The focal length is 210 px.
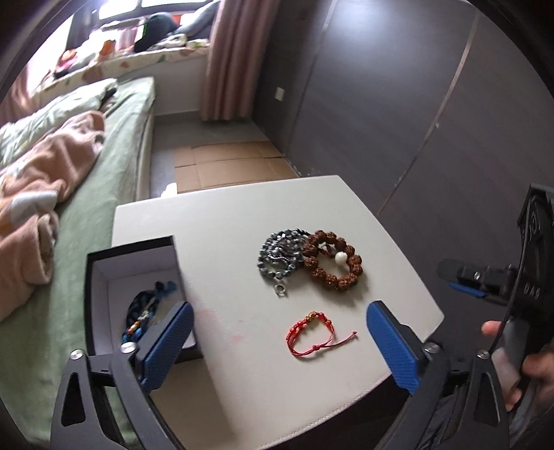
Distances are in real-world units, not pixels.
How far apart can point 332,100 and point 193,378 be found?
105.5 centimetres

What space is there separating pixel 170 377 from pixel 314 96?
3.864 ft

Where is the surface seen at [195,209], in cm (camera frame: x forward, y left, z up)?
(29.7, 12.4, 4.5)

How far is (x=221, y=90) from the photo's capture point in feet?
3.993

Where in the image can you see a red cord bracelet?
[312, 334]

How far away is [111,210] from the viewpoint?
0.264 m

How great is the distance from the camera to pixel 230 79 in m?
1.166

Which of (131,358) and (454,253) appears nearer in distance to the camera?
(131,358)

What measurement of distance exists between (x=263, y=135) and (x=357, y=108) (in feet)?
2.996

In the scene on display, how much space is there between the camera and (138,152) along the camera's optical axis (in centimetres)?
62.4

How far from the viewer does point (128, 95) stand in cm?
61.9

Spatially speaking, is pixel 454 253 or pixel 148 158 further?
pixel 148 158

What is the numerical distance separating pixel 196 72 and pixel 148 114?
0.616 m

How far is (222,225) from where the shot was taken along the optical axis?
0.291 metres

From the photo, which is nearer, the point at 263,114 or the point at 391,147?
the point at 391,147

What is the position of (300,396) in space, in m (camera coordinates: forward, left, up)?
(0.173, -0.022, -0.157)

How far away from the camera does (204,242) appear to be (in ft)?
0.876

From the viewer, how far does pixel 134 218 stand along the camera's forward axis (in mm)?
261
